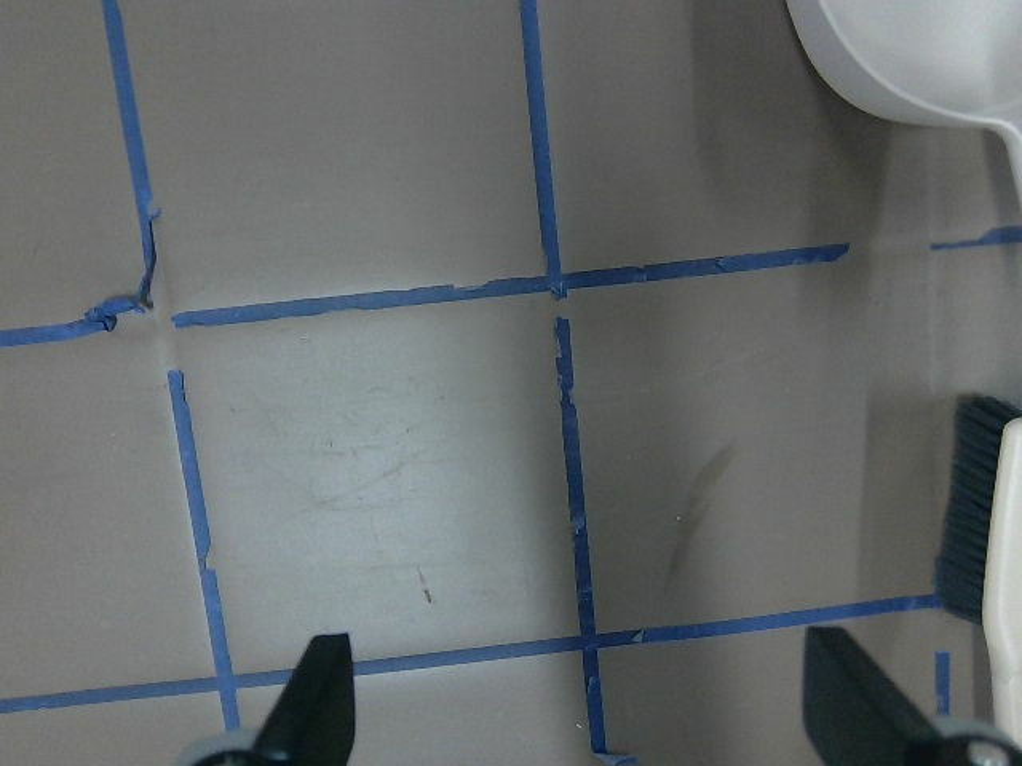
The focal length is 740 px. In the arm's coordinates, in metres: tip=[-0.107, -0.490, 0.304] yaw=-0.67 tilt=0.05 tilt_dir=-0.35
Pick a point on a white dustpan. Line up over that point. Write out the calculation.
White dustpan: at (923, 63)
Where the gripper would land: (516, 428)
Error right in the image: about 0.249 m
Error up in the image: about 0.219 m
Image right, in the arm's axes = (cos(yaw), sin(yaw)) = (cos(-0.67), sin(-0.67)) = (0.784, -0.621)
Image up, in the arm's axes = (-sin(yaw), cos(yaw)) = (0.621, 0.784)
Move = error right * image right + error up * image up = 0.249 * (0.784, -0.621) + 0.219 * (0.621, 0.784) = (0.331, 0.017) m
Target = tip + move = (-0.107, -0.490) + (0.331, 0.017) = (0.224, -0.473) m
Distance to move = sqrt(0.331^2 + 0.017^2) = 0.331 m
Lined up to begin with (within 0.02 m)? 0.331 >= 0.02, so no
